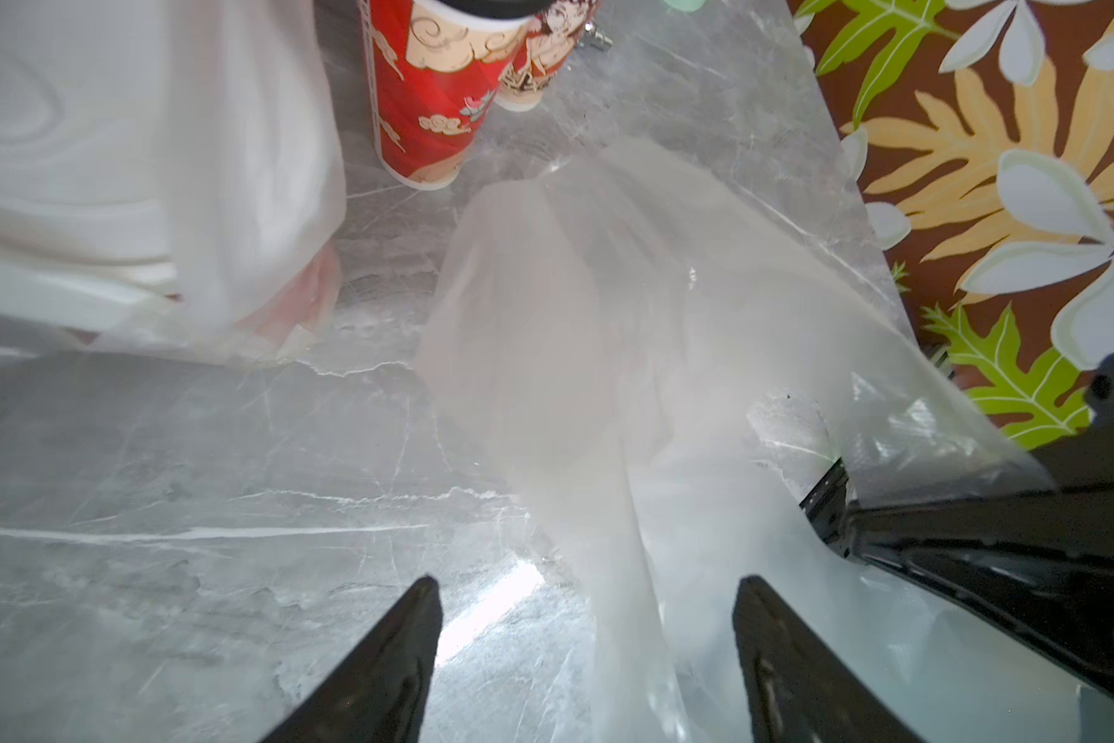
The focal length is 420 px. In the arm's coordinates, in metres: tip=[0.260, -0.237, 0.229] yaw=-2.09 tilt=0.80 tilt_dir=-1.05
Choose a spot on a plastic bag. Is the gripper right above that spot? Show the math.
Plastic bag: pixel (172, 163)
Where the gripper would land: (443, 506)
Gap right in the image ≈ -0.094 m
Gap up in the image ≈ 0.094 m
Image right, in the arm's axes = (cos(yaw), sin(yaw)) = (cos(-2.09), sin(-2.09)) = (-0.496, -0.868)
Image up, in the arm's axes = (-sin(yaw), cos(yaw)) = (0.868, -0.496)
Move = gap right × image right + gap up × image up = -0.094 × (-0.496, -0.868) + 0.094 × (0.868, -0.496) = (0.128, 0.035) m
New position = tip + move = (0.260, -0.237) + (0.128, 0.035) = (0.388, -0.202) m
Length of the move = √(0.128² + 0.035²) = 0.133 m
Lined up (within 0.02 m)? 0.133 ≥ 0.02, so no
